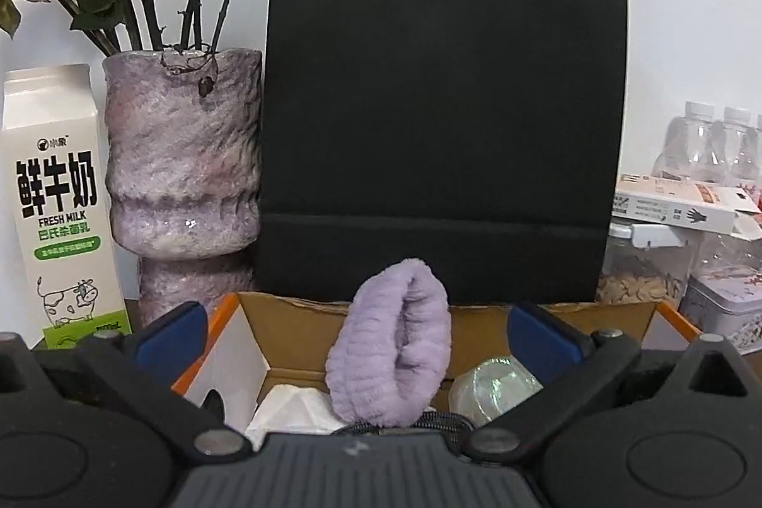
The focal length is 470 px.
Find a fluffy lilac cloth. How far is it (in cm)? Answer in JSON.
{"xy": [386, 362], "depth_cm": 24.7}
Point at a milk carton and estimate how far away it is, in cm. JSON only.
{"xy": [53, 177], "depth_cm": 27.1}
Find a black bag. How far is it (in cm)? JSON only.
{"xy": [442, 89], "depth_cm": 30.0}
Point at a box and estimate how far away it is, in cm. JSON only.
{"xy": [694, 205], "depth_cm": 29.6}
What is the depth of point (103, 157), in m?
0.303
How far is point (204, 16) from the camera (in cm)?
39.1
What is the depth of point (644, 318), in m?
0.306
